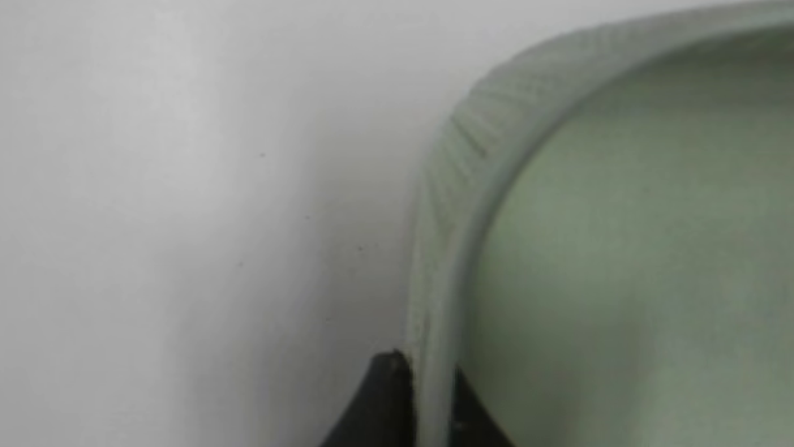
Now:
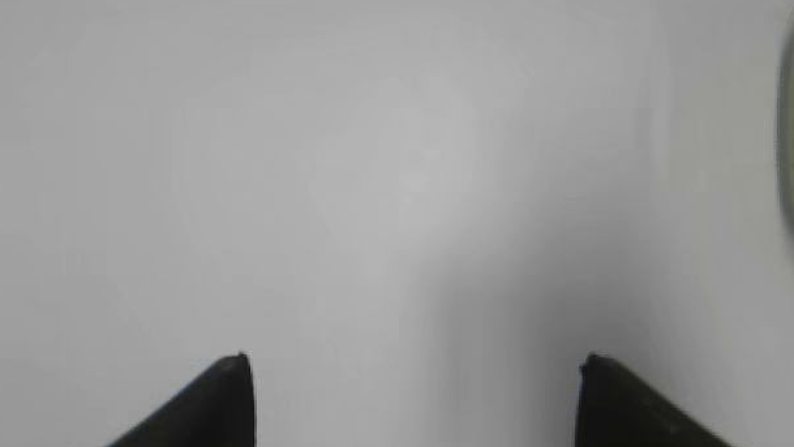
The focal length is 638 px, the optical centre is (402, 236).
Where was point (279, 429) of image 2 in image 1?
out of view
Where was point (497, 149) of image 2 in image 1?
out of view
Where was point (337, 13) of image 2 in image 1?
out of view
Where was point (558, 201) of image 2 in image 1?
out of view
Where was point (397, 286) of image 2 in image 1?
out of view
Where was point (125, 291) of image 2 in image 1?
out of view
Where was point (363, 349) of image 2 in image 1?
out of view
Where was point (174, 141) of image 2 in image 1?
out of view
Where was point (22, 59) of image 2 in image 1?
out of view
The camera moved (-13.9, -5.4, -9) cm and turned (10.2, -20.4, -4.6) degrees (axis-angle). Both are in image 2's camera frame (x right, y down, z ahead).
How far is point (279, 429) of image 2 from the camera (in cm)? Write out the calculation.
In image 1: out of view, so can't triangulate
Depth: about 35.2 cm
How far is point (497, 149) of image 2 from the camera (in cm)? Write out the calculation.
In image 1: out of view, so can't triangulate
Depth: about 33.2 cm
